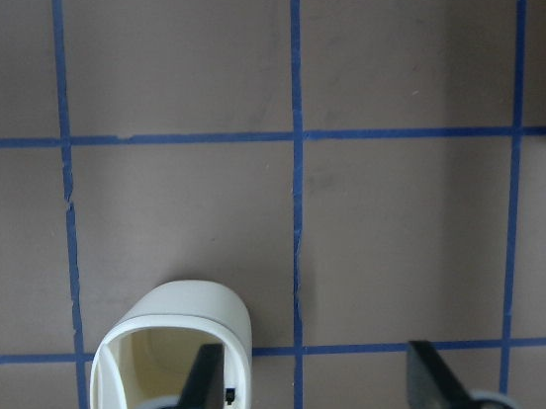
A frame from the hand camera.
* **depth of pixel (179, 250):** 501 mm
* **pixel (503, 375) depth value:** 525 mm
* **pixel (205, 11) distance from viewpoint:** 463 mm
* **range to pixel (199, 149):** 485 mm
